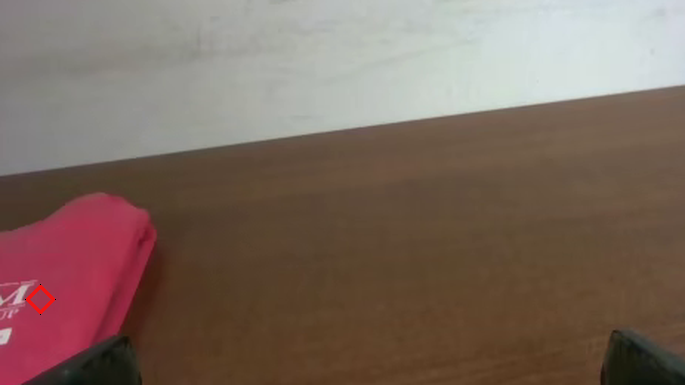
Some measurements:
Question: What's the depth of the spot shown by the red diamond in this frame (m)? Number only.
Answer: 0.331

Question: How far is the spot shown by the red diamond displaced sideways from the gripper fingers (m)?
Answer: 0.232 left

